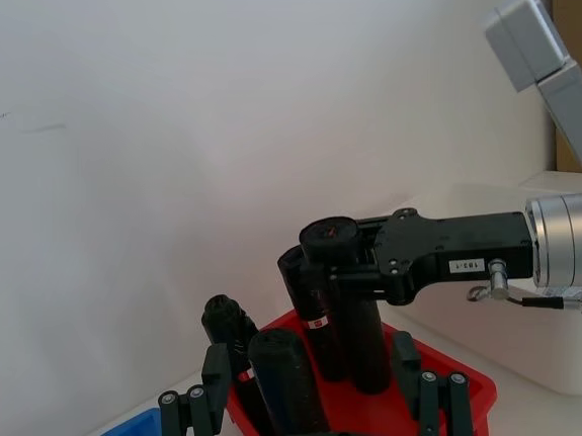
How far back from the surface at (188, 277) is the surface at (360, 159) along the optical axis? A rough figure will do. Don't use digits. Ten centimetres
How far does the camera sit from the surface at (373, 336)? A rough figure will do. Don't use digits. Thirty-three centimetres
What's the depth to the surface at (245, 269)? A rough figure will do. Don't use digits. Fifty-five centimetres
Which is farther from the spot the photo was taken from, the surface at (526, 430) or the surface at (401, 143)? The surface at (401, 143)
Where along the depth axis is the surface at (155, 383), counting from the camera? A rough figure will do. Don't use digits. Fifty-two centimetres
Taking depth into account, what's the distance between the surface at (155, 383) and the surface at (360, 159)? A rough figure will do. Don't use digits. Forty-three centimetres
Please give distance of the surface at (526, 430) from the surface at (373, 336). A rough figure will do. Don't use digits. Sixteen centimetres
